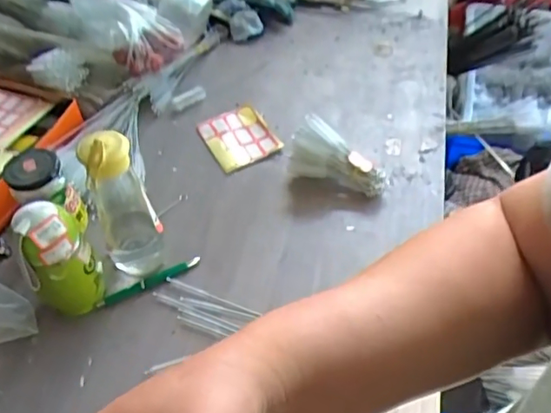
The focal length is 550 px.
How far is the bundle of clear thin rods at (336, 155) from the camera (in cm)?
76.2
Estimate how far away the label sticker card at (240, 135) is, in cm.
85.1
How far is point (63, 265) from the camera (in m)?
0.58
